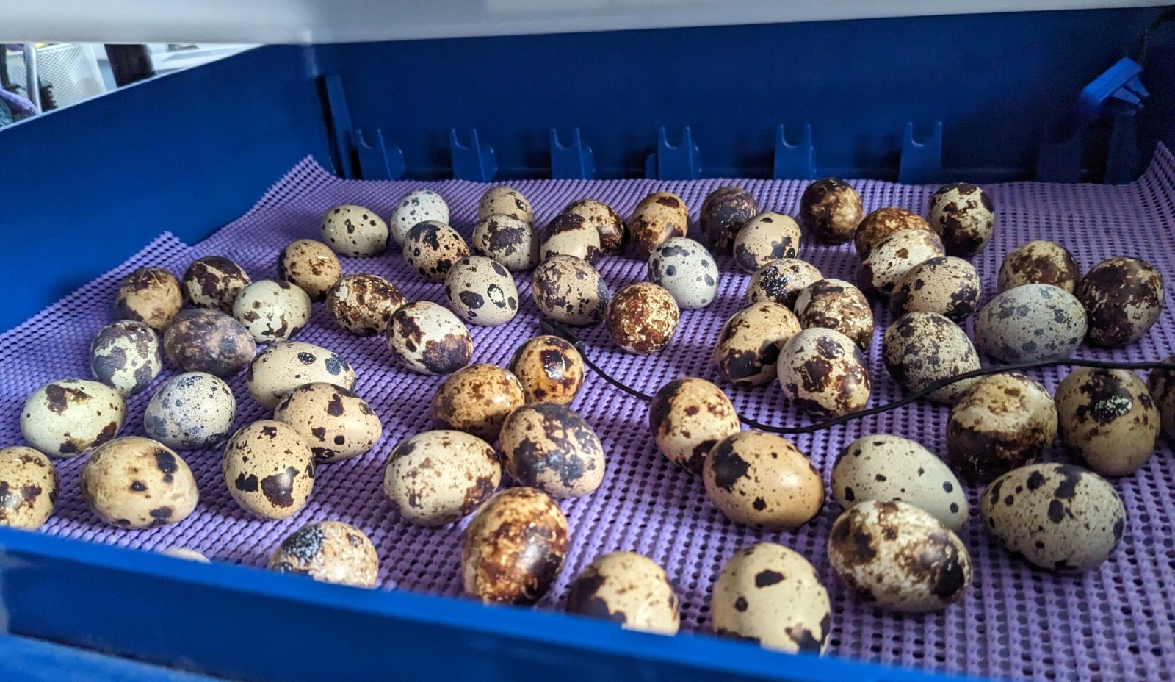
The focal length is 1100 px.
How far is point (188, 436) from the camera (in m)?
0.31
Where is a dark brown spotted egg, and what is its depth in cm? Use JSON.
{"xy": [139, 483], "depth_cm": 27.9}
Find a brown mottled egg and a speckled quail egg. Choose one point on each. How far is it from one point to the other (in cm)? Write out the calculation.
Brown mottled egg: pixel (898, 556), depth ≈ 24.0 cm
Speckled quail egg: pixel (1054, 515), depth ≈ 24.8 cm
Gap across the image ≈ 3.8 cm
Depth gap = 24.8 - 24.0 = 0.8 cm
Total distance = √(gap across the image² + depth gap²) = √(3.8² + 0.8²) = 3.9 cm
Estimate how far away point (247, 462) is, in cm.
28.1
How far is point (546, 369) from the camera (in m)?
0.32
